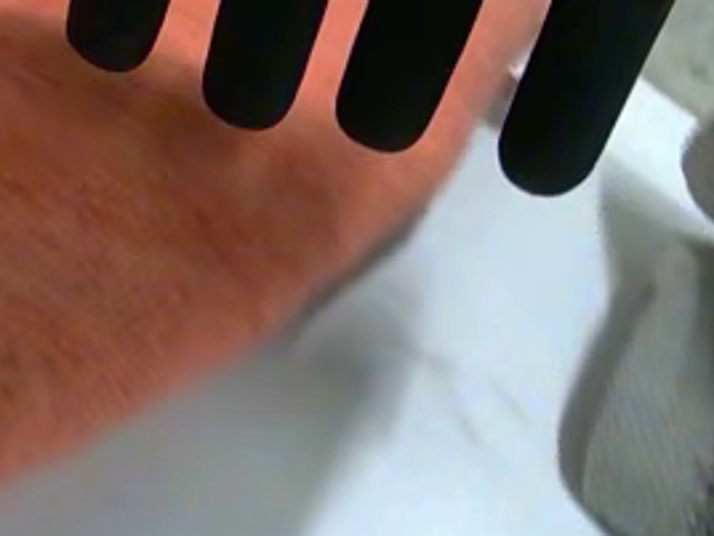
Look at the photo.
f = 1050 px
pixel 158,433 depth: 16.8 cm
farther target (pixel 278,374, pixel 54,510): Pixel 278,374
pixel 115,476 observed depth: 15.9 cm
